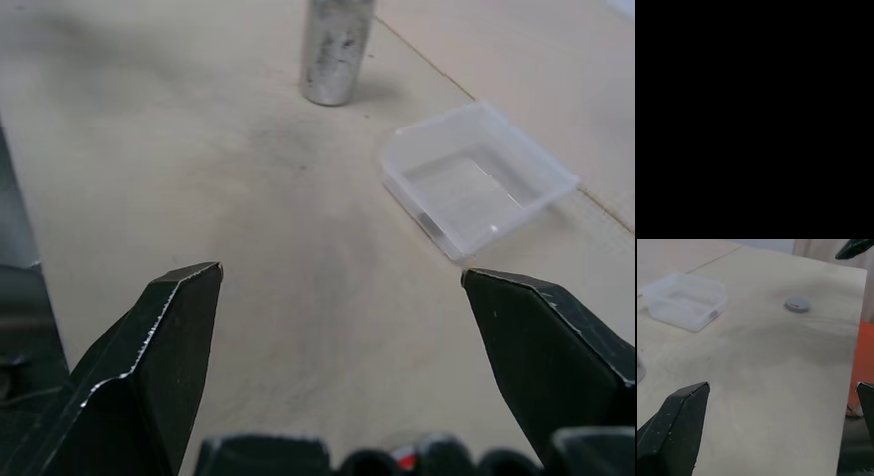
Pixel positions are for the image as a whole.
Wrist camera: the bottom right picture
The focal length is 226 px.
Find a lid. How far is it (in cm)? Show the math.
Position in the image: (797, 304)
Endpoints: (784, 305), (810, 305)
Span in the image = 810 - 784 = 26 px
Physical span ≈ 5.4 cm
Distance = focal length · physical span / span in the image = 226 · 5.4 / 26 = 46.9 cm
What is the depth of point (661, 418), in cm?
6.9
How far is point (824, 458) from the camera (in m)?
0.215
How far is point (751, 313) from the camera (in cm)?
40.2
